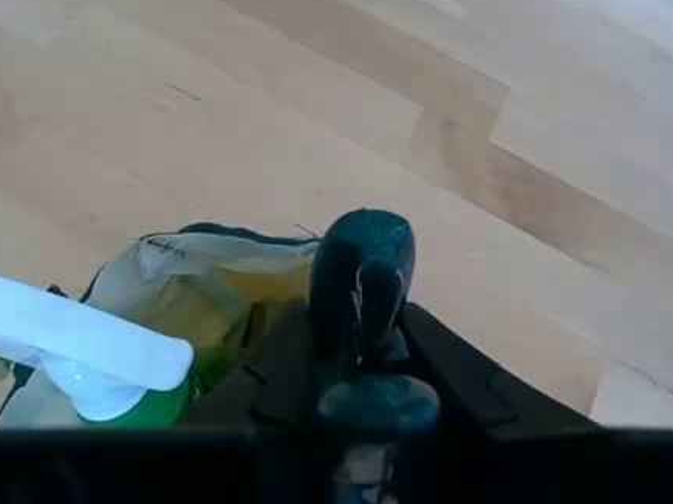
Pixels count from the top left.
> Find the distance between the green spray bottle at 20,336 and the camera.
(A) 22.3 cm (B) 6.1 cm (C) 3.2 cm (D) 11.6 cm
(D) 11.6 cm
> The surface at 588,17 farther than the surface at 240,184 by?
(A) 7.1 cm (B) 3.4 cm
(A) 7.1 cm
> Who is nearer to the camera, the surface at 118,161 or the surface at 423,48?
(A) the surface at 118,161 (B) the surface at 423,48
(A) the surface at 118,161
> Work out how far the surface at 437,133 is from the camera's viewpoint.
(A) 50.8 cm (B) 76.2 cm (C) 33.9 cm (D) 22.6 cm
(C) 33.9 cm
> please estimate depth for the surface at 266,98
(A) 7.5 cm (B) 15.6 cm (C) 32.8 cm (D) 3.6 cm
(C) 32.8 cm
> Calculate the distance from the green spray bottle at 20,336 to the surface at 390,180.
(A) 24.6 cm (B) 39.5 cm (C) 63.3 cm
(A) 24.6 cm
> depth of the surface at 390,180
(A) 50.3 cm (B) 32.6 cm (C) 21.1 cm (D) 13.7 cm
(B) 32.6 cm
